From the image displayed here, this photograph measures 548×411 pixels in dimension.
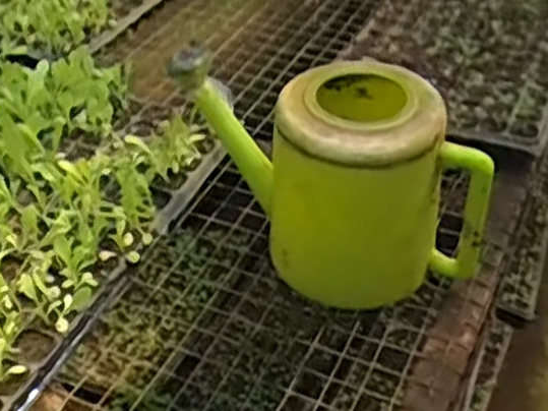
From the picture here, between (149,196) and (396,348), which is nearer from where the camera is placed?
(396,348)

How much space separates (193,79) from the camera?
2.476 ft

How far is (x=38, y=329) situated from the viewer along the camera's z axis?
66.6cm

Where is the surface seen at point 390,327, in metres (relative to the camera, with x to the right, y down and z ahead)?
(0.107, 0.112, 0.708)

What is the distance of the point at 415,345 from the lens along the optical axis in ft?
2.29

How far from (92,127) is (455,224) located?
0.43 meters

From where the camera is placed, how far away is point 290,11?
1.38 metres

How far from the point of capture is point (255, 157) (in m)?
0.77

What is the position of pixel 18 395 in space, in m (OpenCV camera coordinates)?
(-0.205, 0.153, 0.613)

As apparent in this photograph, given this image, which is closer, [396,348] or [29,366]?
[29,366]

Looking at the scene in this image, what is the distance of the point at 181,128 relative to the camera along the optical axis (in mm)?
902

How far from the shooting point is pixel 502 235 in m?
0.83

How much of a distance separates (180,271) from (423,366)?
143.7 centimetres

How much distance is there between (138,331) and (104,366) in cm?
12.4

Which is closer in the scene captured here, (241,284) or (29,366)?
(29,366)

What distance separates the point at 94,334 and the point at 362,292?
1.26 meters

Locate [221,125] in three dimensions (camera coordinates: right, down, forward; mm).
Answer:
(-54, -82, 783)

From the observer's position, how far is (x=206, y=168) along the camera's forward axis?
0.89 metres

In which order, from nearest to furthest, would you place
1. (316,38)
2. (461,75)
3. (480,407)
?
(461,75) → (316,38) → (480,407)

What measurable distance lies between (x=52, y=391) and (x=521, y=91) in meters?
1.16

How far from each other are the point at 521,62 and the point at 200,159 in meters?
0.53

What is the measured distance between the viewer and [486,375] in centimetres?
174.8

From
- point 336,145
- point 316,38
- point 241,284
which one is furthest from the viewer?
point 241,284
